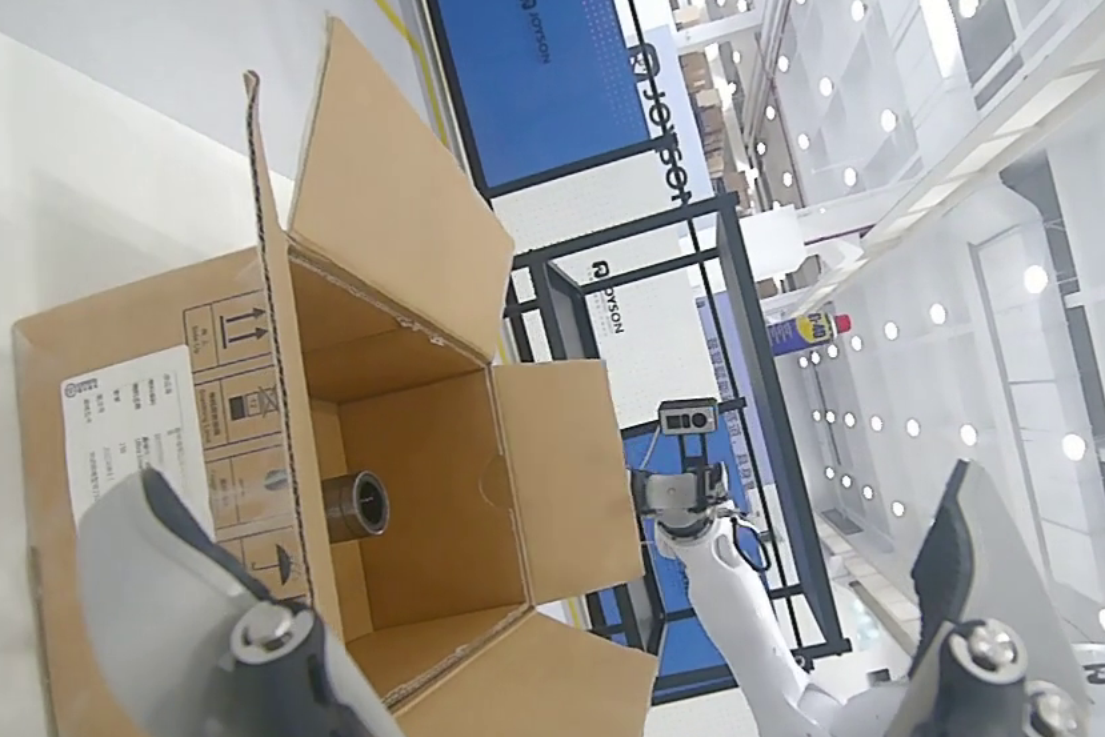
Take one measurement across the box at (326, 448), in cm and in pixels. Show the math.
Actual span ≈ 48.2 cm
Endpoints: (26, 485), (615, 414)
Span in the image = √((615 - 26)² + (485 - 414)²) = 593 px
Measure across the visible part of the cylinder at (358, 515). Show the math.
Actual span ≈ 4.9 cm
Endpoints: (351, 474), (363, 538)
Span in the image = √((363 - 351)² + (538 - 474)²) = 65 px
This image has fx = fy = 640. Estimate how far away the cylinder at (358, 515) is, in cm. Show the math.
Distance from the camera = focal length × actual span / span in the image = 640 × 4.9 / 65 = 48.2 cm
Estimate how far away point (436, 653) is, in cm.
40.7
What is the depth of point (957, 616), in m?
0.093
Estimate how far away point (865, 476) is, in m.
6.769
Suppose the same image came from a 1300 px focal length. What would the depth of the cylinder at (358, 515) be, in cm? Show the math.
Distance from the camera = focal length × actual span / span in the image = 1300 × 4.9 / 65 = 98.0 cm
